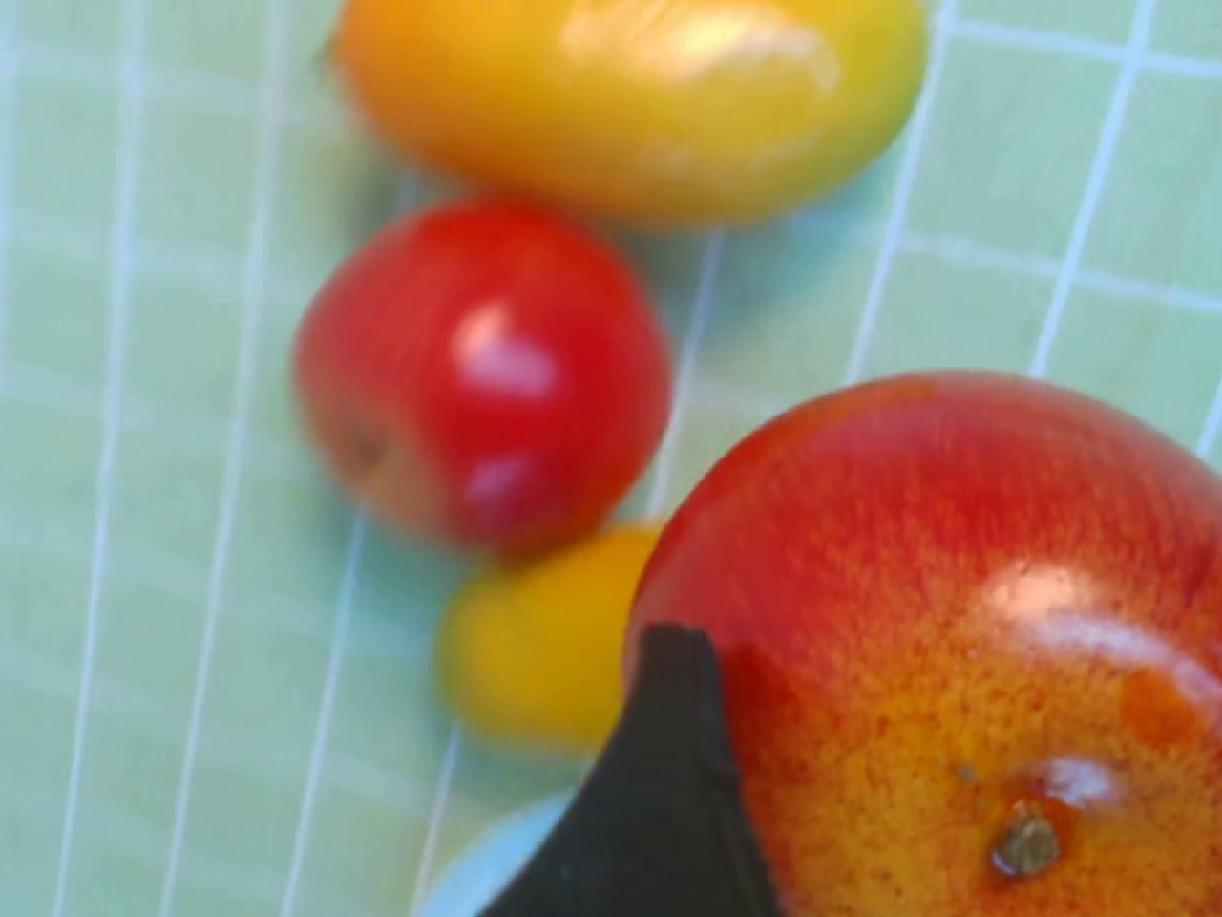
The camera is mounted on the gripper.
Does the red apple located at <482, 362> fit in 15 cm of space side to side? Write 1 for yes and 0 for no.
1
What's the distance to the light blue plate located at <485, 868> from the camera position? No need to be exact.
around 33 cm
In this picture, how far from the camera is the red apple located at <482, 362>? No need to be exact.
around 22 cm
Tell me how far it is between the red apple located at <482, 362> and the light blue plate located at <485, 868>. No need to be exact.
around 17 cm
